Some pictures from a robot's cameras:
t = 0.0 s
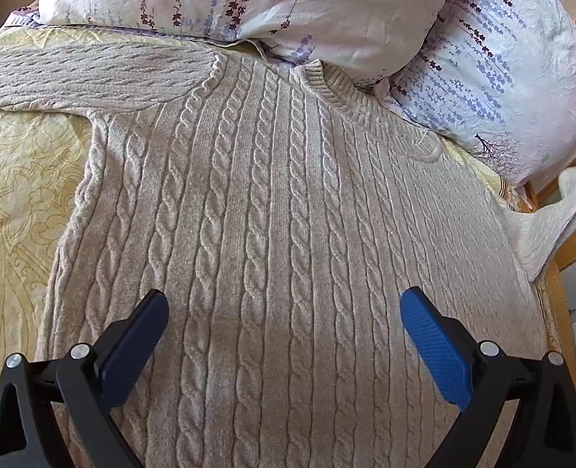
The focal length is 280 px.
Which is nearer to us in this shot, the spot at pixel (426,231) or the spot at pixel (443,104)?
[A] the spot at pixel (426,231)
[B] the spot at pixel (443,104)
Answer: [A]
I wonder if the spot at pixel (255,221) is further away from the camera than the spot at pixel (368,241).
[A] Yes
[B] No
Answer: [B]
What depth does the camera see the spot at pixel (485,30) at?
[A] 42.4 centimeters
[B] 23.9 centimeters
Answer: [B]
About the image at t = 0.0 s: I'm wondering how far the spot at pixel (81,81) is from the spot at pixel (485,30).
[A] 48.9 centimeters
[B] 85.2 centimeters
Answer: [A]
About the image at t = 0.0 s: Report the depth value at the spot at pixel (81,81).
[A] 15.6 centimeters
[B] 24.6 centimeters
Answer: [A]
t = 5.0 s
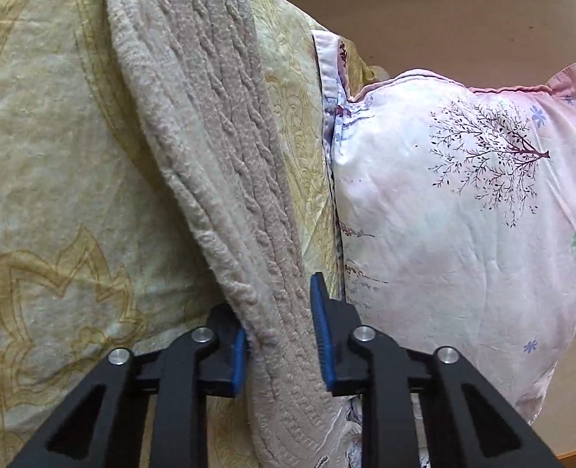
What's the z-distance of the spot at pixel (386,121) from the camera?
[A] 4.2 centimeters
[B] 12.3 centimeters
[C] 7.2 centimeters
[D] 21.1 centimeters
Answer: [D]
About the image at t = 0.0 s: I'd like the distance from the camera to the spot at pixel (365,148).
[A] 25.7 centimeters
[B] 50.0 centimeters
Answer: [A]
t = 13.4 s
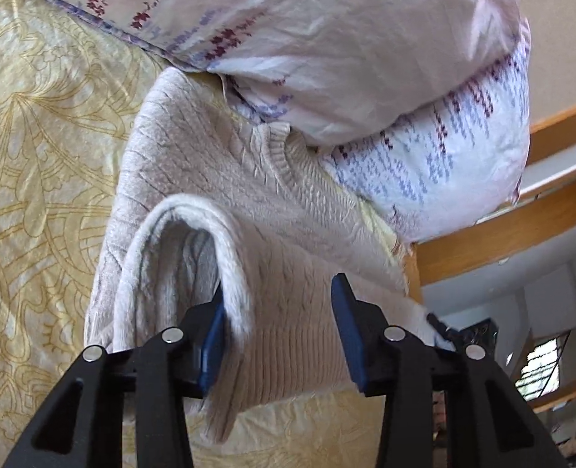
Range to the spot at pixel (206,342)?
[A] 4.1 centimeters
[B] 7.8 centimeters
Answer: [B]
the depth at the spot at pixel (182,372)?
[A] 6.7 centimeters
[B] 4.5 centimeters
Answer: [A]
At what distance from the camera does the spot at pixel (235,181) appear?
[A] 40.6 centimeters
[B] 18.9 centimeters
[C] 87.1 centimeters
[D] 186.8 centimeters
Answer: [B]
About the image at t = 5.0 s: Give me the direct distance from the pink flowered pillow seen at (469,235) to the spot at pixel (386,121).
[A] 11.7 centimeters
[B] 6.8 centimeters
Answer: [A]
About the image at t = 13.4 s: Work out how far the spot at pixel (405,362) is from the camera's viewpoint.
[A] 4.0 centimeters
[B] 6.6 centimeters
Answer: [B]
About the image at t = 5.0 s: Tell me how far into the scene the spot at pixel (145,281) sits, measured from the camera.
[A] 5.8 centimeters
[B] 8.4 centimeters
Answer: [B]
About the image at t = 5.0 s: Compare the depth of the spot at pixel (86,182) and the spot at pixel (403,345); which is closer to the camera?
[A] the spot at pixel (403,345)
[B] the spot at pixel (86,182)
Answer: [B]
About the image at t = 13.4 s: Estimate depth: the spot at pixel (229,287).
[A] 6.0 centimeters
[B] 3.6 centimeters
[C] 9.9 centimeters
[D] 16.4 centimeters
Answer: [C]
